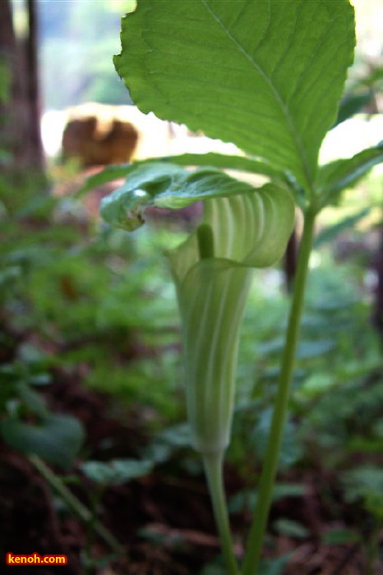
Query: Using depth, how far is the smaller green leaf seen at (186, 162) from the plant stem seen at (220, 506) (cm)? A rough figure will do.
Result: 16 cm
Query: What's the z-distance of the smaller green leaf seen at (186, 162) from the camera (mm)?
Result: 362 mm
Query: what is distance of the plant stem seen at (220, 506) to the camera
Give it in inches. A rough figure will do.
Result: 15 in
